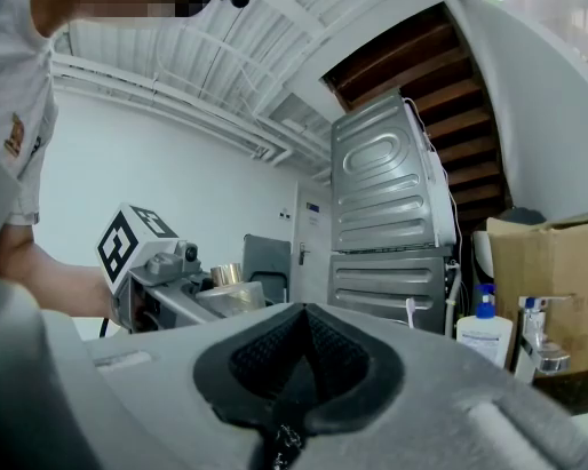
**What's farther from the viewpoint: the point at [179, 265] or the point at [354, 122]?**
point at [354, 122]

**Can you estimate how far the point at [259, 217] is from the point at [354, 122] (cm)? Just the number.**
170

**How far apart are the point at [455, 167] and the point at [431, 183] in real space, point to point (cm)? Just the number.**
155

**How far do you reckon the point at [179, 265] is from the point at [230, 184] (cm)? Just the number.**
212

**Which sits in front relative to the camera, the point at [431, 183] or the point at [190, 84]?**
point at [431, 183]

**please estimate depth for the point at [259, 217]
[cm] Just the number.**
228

